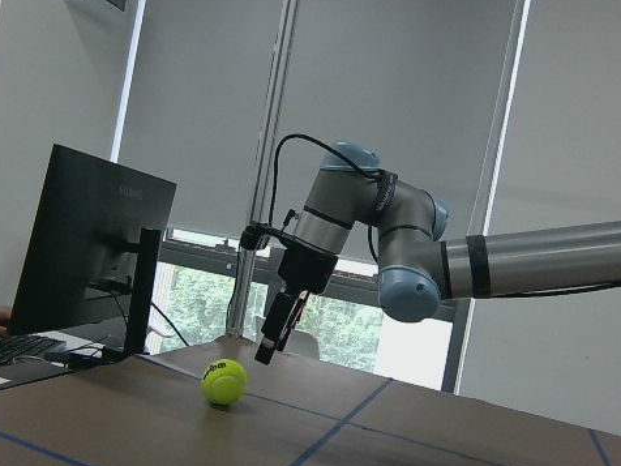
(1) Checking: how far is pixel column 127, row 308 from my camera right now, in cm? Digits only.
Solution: 129.0
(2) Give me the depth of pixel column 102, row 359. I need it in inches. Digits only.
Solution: 47.8
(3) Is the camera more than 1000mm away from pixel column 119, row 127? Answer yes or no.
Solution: Yes.
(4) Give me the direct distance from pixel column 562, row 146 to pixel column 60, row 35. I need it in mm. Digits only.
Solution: 1972
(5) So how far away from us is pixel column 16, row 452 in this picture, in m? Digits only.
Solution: 0.616
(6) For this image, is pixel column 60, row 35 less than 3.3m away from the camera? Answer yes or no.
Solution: Yes.
